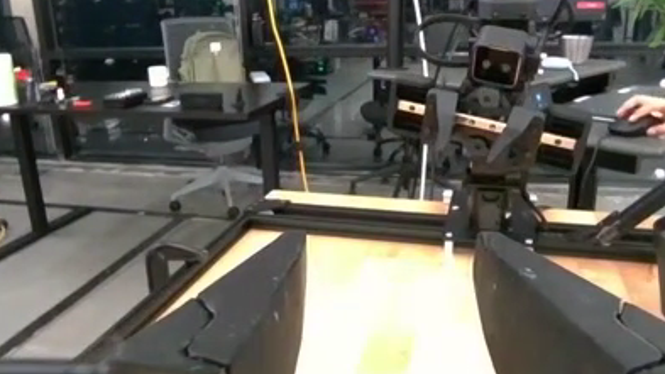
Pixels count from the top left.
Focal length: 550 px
(1) I need the depth offset of the spot at pixel (381,180) relative to the spot at pixel (261,122), please. I need it in cm. No need to be exact.
Solution: 109 cm.
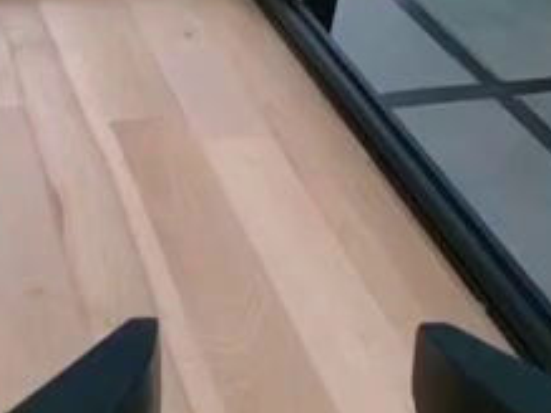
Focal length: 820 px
(2) I need the depth offset of the spot at pixel (260,109) relative to the spot at pixel (549,356), please. I need it in cm. No need to be exact.
Solution: 14 cm.
